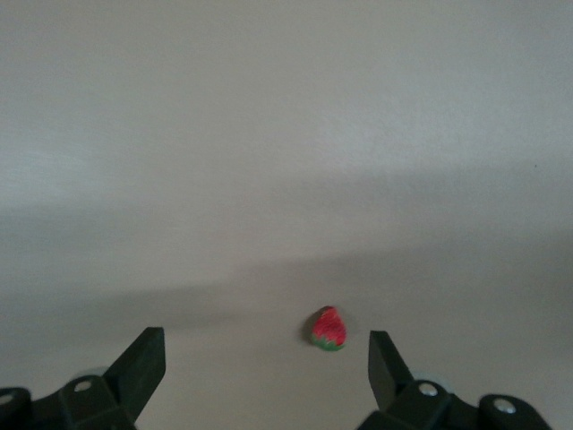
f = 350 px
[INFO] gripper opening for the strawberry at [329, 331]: 2.8cm.
